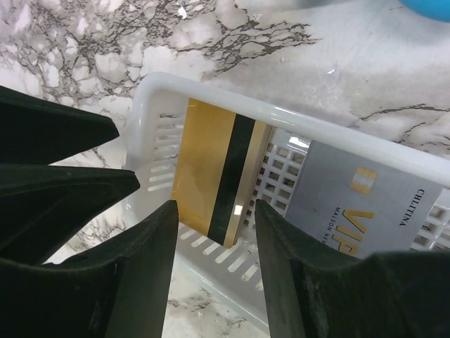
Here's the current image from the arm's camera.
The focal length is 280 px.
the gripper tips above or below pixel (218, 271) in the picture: above
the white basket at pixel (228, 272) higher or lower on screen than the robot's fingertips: lower
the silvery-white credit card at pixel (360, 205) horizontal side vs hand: right
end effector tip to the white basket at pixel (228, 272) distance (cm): 4.3
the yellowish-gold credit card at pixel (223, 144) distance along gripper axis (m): 0.036
